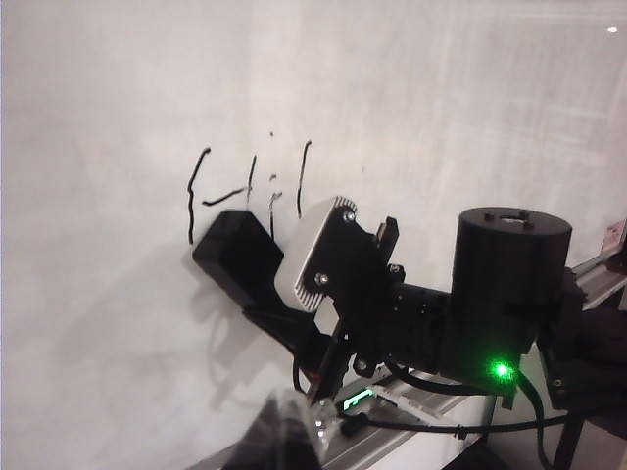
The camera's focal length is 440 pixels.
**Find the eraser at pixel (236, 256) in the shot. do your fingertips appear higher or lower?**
lower

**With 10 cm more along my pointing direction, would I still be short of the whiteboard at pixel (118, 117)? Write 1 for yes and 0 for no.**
1

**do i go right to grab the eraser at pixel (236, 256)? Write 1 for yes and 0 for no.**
0

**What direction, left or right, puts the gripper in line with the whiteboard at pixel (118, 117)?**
left

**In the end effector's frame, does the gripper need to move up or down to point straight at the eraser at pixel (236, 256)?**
down

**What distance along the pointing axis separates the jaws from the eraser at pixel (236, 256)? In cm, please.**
21.5

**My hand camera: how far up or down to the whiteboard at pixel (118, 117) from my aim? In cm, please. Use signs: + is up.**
+0.9

